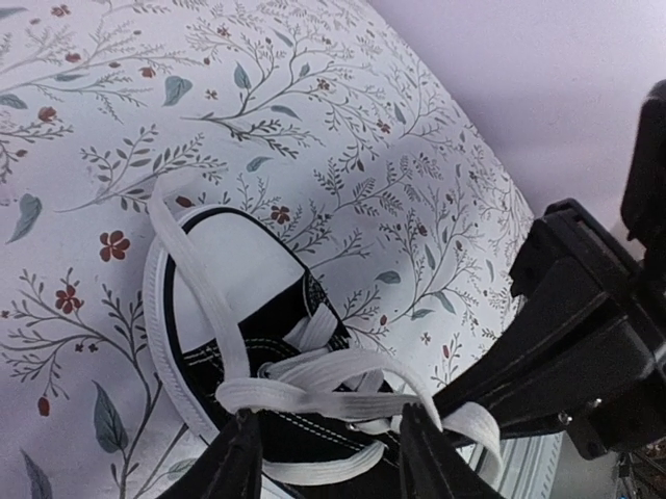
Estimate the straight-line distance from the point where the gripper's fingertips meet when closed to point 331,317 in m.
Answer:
0.06

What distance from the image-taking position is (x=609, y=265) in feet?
0.32

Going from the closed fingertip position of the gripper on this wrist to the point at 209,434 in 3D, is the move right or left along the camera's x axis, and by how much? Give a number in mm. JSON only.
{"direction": "left", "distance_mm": 50}

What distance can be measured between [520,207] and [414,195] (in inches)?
11.53

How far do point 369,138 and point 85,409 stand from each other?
0.985 feet

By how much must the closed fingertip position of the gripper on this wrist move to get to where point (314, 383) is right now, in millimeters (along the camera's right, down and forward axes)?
(-5, -12, 4)

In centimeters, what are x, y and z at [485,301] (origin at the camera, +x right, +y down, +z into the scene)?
(15.6, 5.8, 33.1)

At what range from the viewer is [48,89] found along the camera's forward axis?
6.02 inches

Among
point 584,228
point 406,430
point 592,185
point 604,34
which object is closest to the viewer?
point 406,430

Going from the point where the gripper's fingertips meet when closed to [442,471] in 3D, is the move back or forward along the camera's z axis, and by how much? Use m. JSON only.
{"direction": "back", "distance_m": 0.033}

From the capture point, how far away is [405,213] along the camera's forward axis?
304 millimetres

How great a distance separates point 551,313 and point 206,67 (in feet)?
0.87

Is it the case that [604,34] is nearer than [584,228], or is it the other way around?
[584,228]

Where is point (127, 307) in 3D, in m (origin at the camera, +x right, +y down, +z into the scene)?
(-0.095, 0.029, 0.147)

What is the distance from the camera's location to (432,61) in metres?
0.53

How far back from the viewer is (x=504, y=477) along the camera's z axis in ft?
0.82

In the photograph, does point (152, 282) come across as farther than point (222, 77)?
No

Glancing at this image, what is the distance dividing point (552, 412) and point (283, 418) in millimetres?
101

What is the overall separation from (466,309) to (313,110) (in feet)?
0.73

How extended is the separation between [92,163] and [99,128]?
2.6 centimetres

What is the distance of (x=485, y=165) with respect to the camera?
47.8 cm

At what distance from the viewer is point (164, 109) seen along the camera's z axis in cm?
20.0

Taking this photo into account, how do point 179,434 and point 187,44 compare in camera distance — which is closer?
point 179,434

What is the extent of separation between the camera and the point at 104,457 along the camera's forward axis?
0.11 metres

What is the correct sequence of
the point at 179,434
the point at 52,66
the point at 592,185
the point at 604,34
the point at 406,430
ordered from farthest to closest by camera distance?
the point at 592,185, the point at 604,34, the point at 52,66, the point at 179,434, the point at 406,430

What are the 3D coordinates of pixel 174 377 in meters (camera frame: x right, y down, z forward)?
(-0.062, 0.053, 0.127)

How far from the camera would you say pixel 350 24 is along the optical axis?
0.42 m
